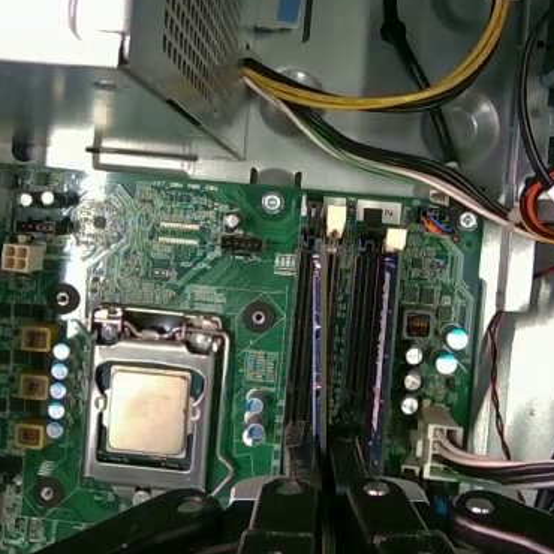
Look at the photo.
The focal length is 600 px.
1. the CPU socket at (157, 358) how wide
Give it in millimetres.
45 mm.
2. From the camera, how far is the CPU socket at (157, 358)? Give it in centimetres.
21.9 cm.
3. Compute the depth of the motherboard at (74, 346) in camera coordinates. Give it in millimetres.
224 mm.
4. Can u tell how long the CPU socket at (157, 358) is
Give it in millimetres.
65 mm.
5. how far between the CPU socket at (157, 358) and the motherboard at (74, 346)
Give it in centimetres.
3.4 cm.
